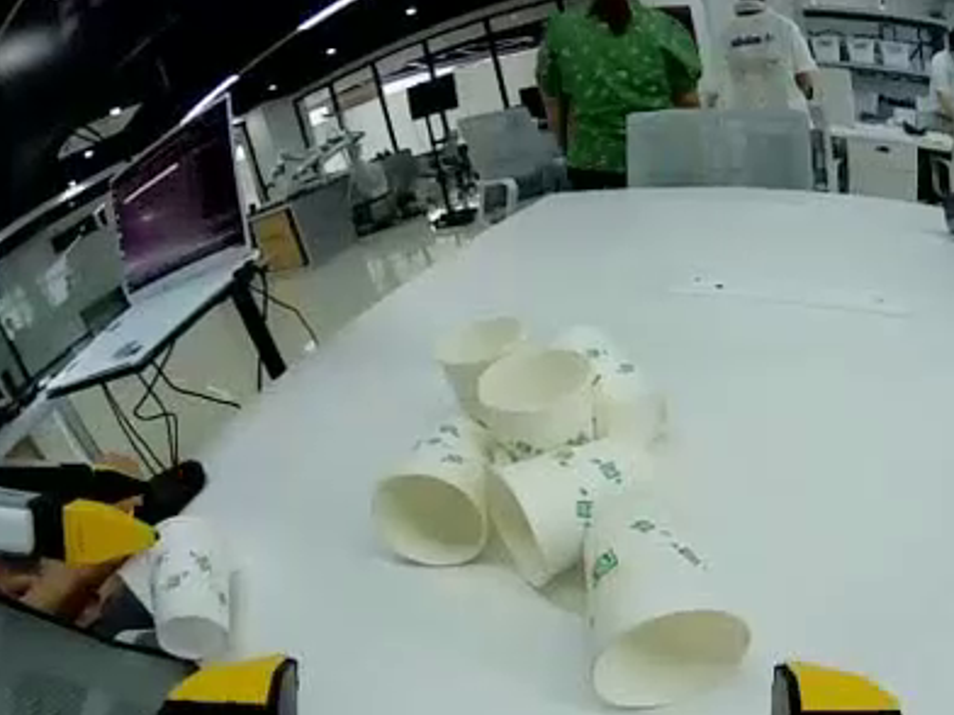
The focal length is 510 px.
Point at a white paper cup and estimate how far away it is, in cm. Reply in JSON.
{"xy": [546, 494], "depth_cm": 26.3}
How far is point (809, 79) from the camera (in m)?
1.50
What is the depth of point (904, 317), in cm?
44.5
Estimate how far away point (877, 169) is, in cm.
187.4
